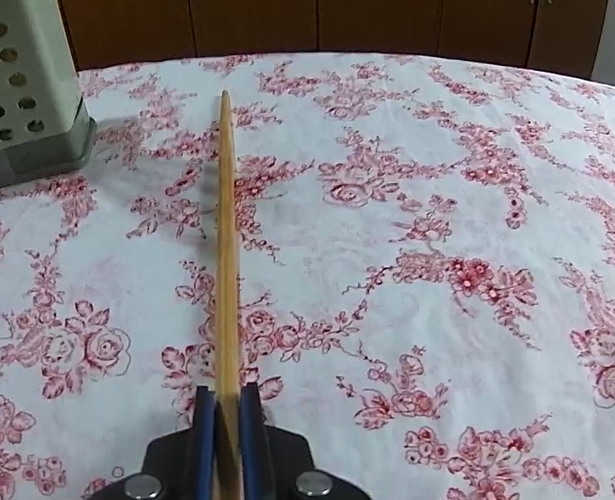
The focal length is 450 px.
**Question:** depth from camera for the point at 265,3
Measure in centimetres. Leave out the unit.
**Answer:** 119.0

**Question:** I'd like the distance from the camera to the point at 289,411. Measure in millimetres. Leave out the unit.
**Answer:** 129

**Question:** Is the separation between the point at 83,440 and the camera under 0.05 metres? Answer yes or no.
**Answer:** No

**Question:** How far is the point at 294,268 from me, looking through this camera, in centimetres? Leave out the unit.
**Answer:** 17.1

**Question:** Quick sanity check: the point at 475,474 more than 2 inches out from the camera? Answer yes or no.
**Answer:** Yes

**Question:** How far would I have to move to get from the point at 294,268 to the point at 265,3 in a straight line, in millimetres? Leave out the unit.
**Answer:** 1268

